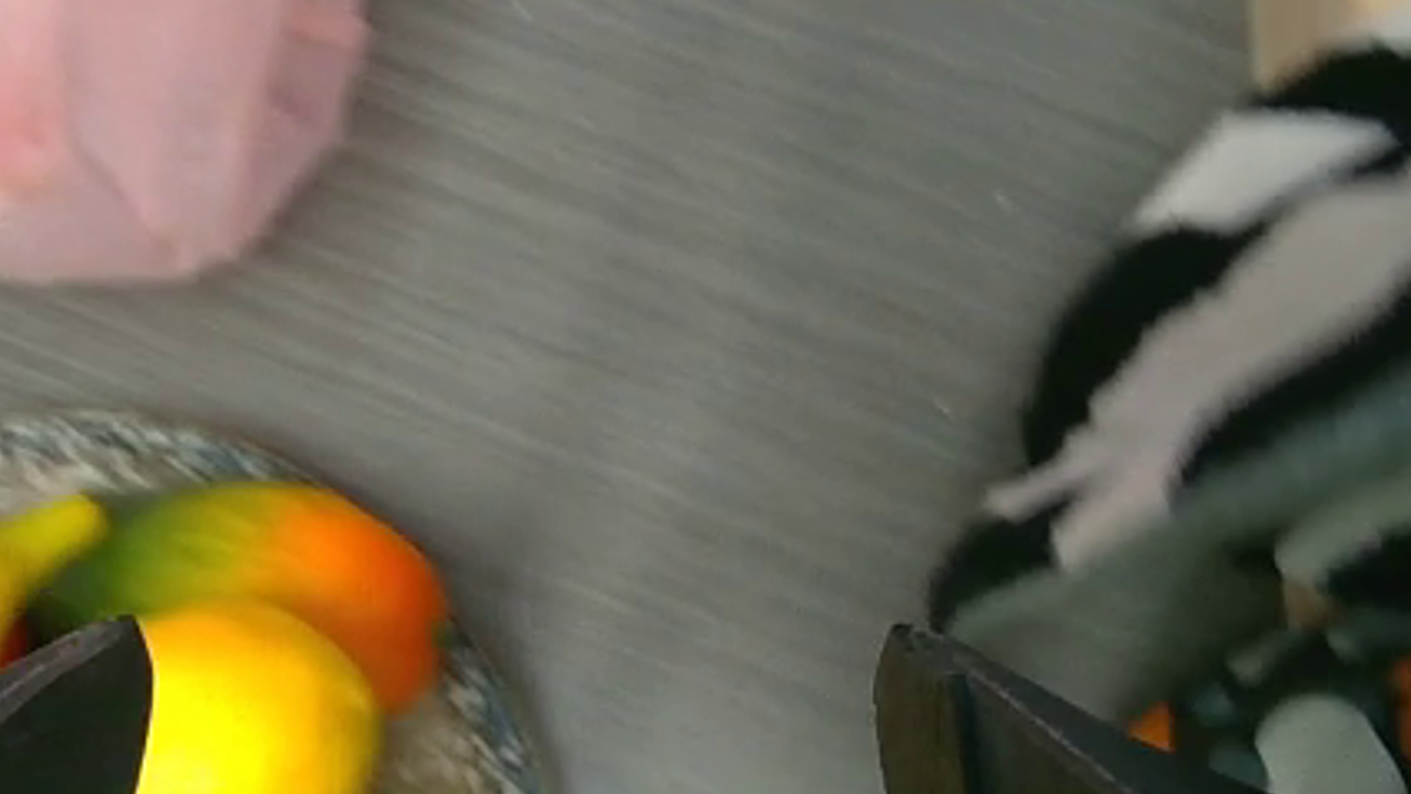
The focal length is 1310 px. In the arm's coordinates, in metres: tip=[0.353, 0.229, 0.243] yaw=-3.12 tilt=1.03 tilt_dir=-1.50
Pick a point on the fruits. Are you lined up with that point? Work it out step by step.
Fruits: pixel (250, 765)
Going straight down, the gripper lands at: (593, 700)
Error right in the picture ≈ -0.061 m
Error up in the picture ≈ -0.015 m
Picture right, in the arm's axes = (cos(yaw), sin(yaw)) = (cos(-3.12), sin(-3.12)) = (-1.000, -0.022)
Picture up, in the arm's axes = (-sin(yaw), cos(yaw)) = (0.022, -1.000)
Move = error right * picture right + error up * picture up = -0.061 * (-1.000, -0.022) + (-0.015) * (0.022, -1.000) = (0.061, 0.016) m
Goal = tip + move = (0.353, 0.229) + (0.061, 0.016) = (0.414, 0.245) m
Length of the move = sqrt(0.061^2 + 0.016^2) = 0.063 m
Lined up (within 0.02 m)? 0.063 >= 0.02, so no
